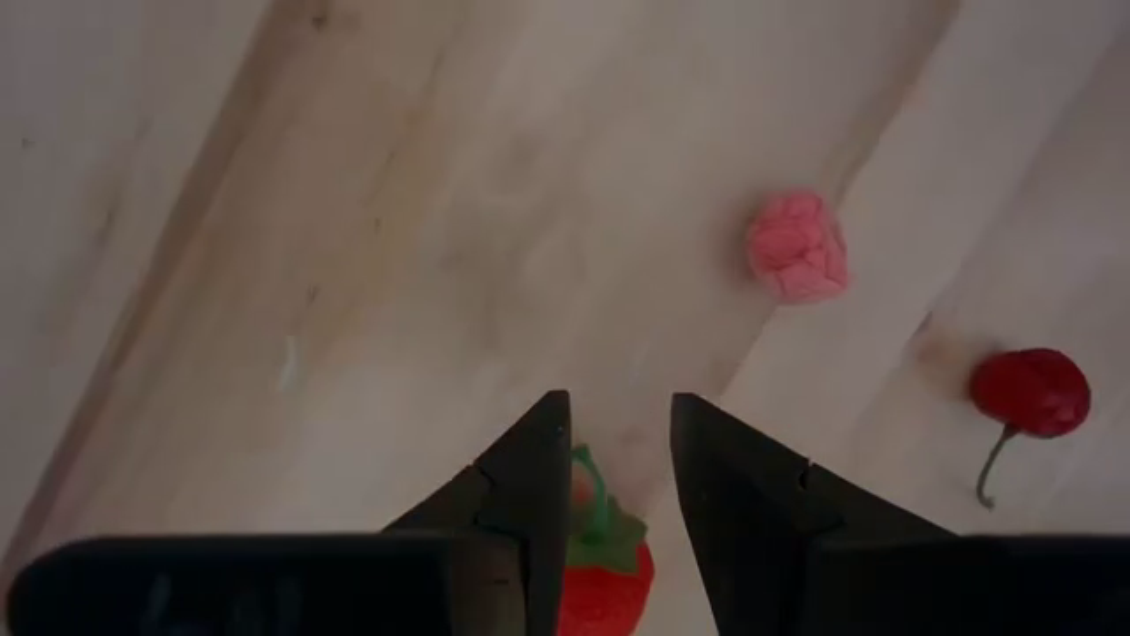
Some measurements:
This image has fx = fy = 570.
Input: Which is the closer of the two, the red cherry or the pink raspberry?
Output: pink raspberry
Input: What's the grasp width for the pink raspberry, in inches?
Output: 1.1
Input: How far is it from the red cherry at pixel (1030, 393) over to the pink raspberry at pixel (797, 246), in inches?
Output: 3.7
